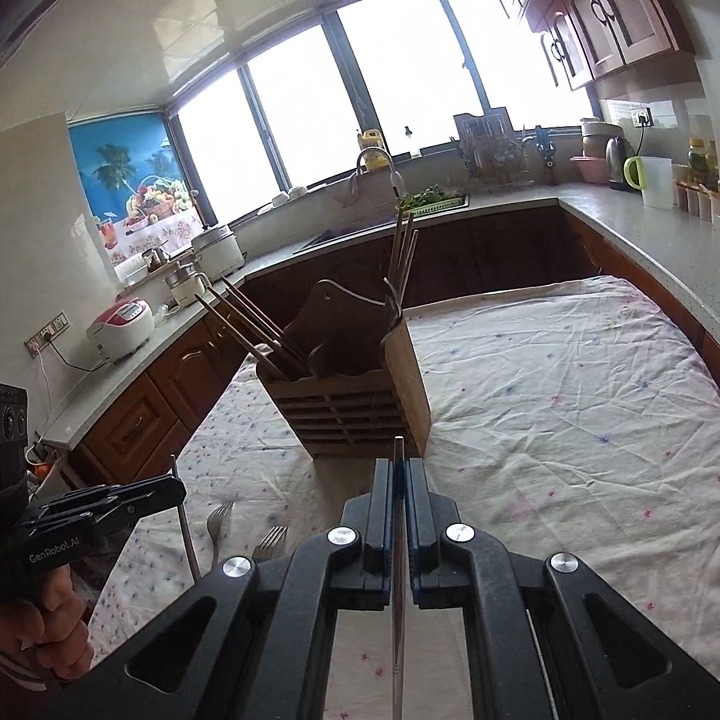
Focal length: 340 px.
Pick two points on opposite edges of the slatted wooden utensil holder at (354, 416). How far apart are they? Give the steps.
Physical size: about 18.0 cm
Edges: (343, 289), (343, 455)
Apparent size = 455 - 289 = 166 px
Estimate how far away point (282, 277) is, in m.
1.459
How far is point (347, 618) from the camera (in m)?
0.227
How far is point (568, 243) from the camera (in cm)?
105.2
